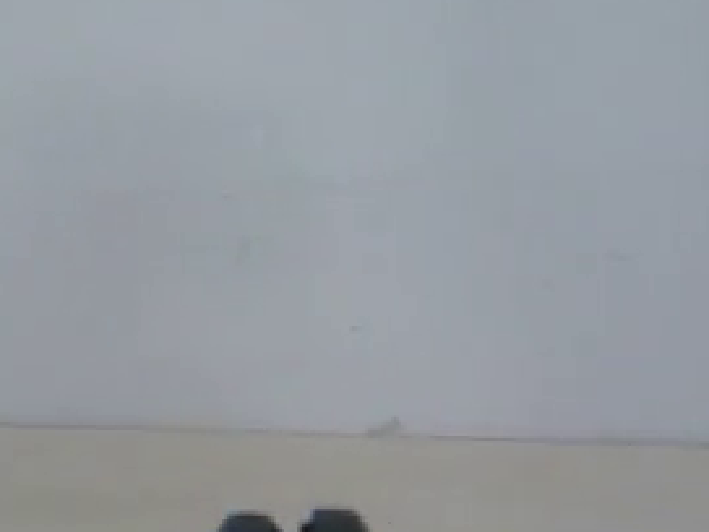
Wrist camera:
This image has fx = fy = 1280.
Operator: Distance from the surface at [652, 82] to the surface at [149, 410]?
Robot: Somewhere around 366 mm.
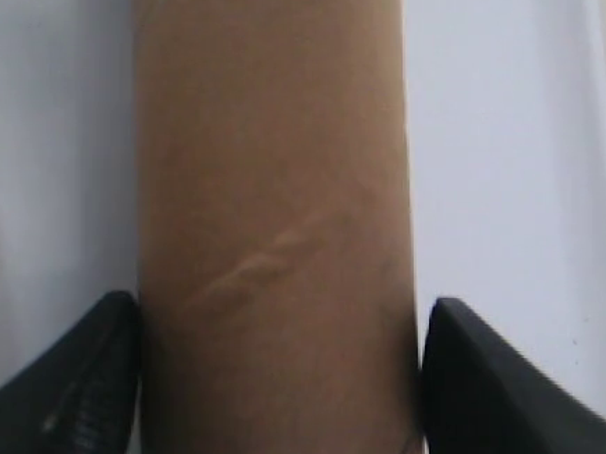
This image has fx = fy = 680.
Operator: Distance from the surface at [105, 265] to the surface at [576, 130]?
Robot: Somewhere around 155 mm.
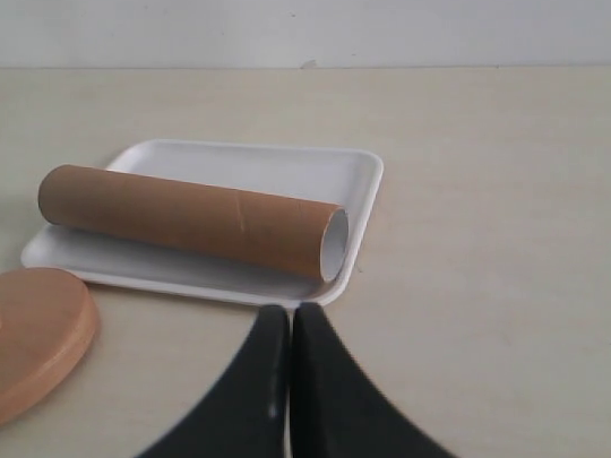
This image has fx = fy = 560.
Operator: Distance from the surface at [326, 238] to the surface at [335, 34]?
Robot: Somewhere around 392 mm.
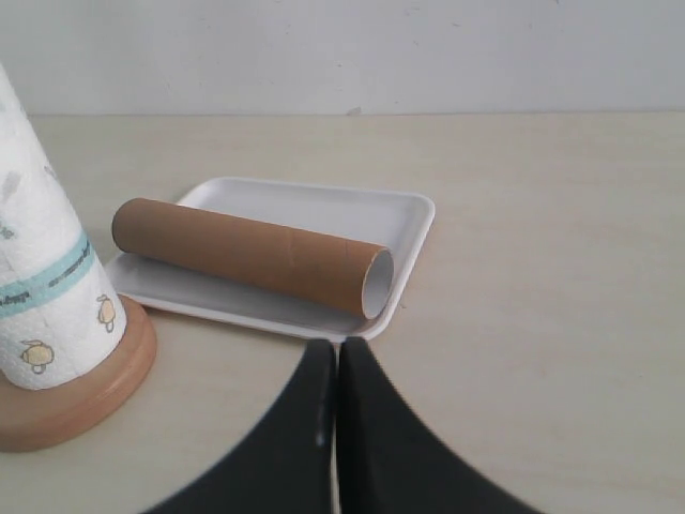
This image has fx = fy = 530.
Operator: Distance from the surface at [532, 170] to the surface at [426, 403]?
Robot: Somewhere around 304 mm.
